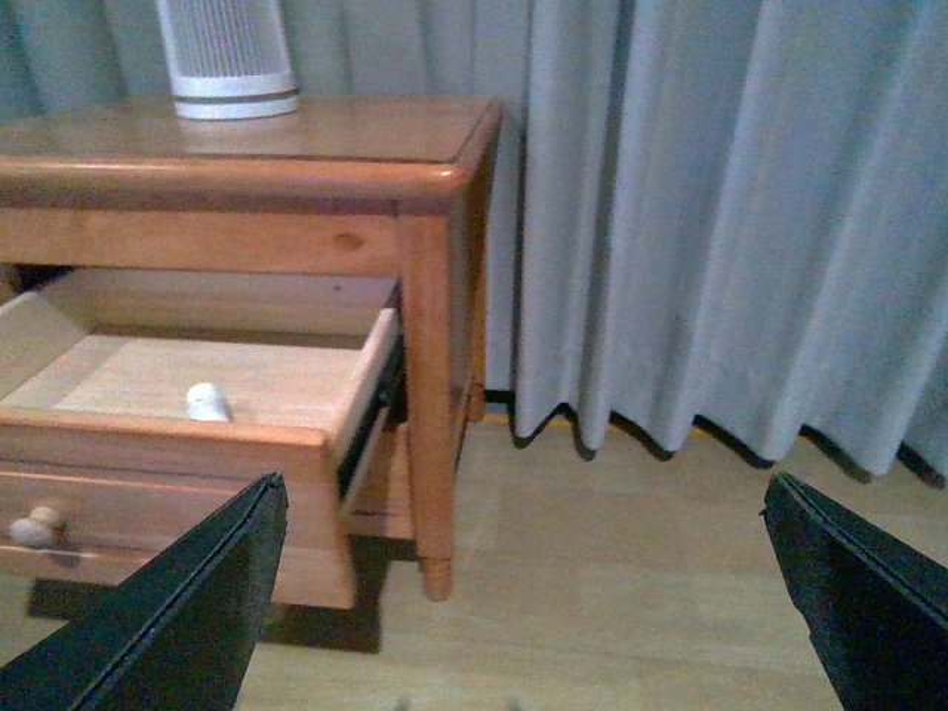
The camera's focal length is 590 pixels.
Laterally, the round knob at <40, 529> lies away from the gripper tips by 27 centimetres left.
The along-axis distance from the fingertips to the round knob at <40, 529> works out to 18 centimetres.
